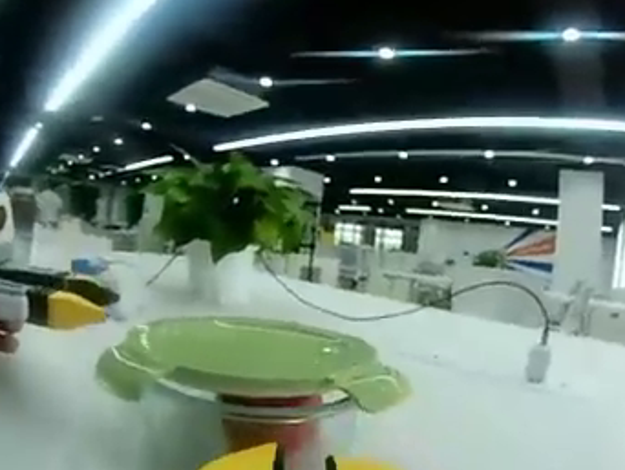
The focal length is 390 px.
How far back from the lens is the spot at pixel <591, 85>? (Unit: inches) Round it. 114 inches
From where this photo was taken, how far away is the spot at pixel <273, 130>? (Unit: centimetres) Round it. 514 centimetres
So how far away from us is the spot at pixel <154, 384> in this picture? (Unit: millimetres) 178 millimetres
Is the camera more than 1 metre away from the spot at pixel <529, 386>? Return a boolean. false
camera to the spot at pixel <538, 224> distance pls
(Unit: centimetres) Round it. 480 centimetres
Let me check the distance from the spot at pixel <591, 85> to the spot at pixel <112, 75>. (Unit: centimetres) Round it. 525 centimetres
